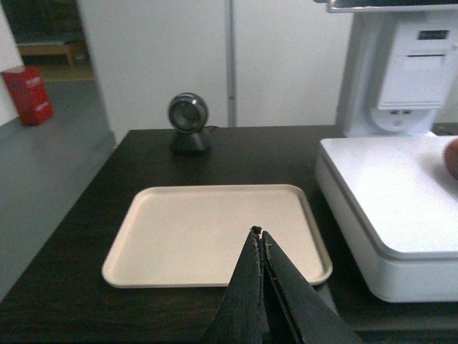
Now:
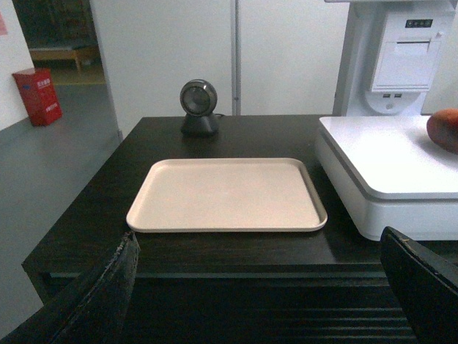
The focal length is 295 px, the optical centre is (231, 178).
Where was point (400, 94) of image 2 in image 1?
[410, 111]
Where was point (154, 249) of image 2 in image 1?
[133, 311]
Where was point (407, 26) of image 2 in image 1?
[419, 37]
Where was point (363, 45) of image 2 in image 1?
[369, 57]
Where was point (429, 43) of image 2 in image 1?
[443, 56]
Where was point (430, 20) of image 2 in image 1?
[445, 32]
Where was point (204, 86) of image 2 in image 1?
[193, 101]
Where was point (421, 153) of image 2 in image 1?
[438, 191]
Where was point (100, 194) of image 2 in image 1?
[77, 232]
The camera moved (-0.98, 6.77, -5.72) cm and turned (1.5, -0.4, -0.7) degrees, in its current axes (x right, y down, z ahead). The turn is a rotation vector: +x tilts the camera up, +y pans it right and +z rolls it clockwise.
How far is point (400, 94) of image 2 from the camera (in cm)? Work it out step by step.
Same point in image 1: (410, 111)
Lens distortion: small
With the camera's turn undone = (410, 111) rotated by (-1.5, 0.4, 0.7) degrees = (413, 121)
Parallax in y = 121 - 94 = 27 px
Pixels from centre = 121 - 178 = -57 px
Depth = (focal length * move down - pixels from centre * move ahead) / parallax = (295 * 6.77 - (-57) * (-5.72)) / 27 = (1997.15 - 326.04) / 27 = 1671.11 / 27 = 61.9 cm
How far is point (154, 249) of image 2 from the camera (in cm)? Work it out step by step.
Same point in image 1: (133, 311)
Lens distortion: small
With the camera's turn undone = (133, 311) rotated by (-1.5, 0.4, 0.7) degrees = (132, 319)
Parallax in y = 319 - 249 = 70 px
Pixels from centre = 319 - 178 = 141 px
Depth = (focal length * move down - pixels from centre * move ahead) / parallax = (295 * 6.77 - 141 * (-5.72)) / 70 = (1997.15 - (-806.52)) / 70 = 2803.67 / 70 = 40.1 cm
